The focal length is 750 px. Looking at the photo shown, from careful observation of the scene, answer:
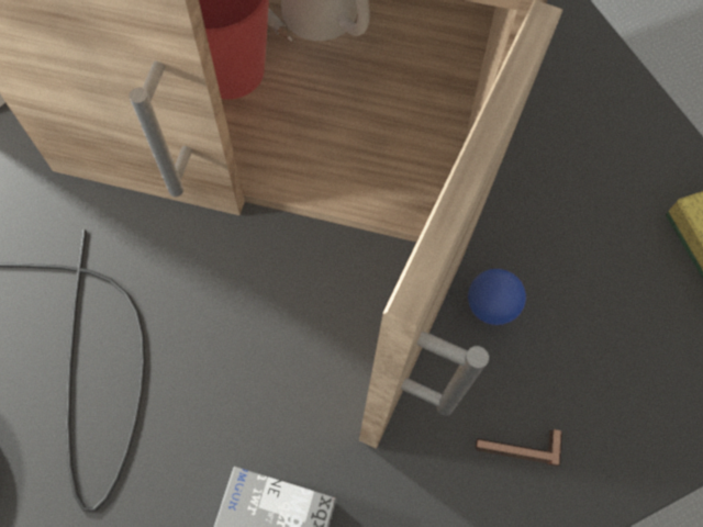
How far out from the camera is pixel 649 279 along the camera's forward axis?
2.020 feet

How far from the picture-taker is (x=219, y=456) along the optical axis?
0.552 m

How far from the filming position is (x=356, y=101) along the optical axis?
2.174 ft

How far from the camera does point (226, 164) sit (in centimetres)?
54.9

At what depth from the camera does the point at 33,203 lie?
630 millimetres

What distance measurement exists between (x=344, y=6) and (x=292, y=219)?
19.6 cm

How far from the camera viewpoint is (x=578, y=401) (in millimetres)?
575

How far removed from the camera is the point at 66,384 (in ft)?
1.868

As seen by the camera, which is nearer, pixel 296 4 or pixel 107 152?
pixel 107 152

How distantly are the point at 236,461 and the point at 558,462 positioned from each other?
0.234 meters

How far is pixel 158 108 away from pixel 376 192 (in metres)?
0.203

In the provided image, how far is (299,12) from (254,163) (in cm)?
14.2

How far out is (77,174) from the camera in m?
0.632

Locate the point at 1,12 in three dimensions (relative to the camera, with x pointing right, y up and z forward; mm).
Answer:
(-212, 152, 442)

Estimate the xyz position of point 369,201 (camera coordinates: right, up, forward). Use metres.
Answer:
(0.015, 0.052, 0.624)

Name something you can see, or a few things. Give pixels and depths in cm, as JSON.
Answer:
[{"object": "ball", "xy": [497, 296], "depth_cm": 56.3}, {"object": "hex key", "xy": [525, 451], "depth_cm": 55.2}]
